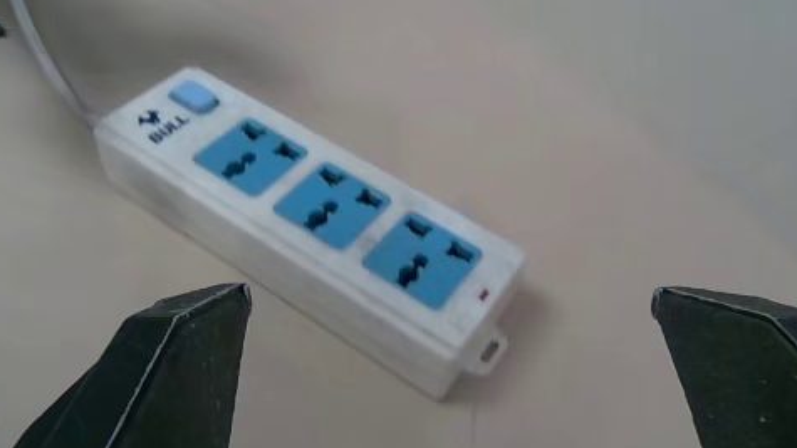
Which horizontal direction does the blue switch take toward the power strip in this image, right or left? right
Quick one: the power strip narrower than 10 cm? Reply YES or NO. YES
In this photo, which way must the power strip travel vertically to reach the blue switch: up or down? up
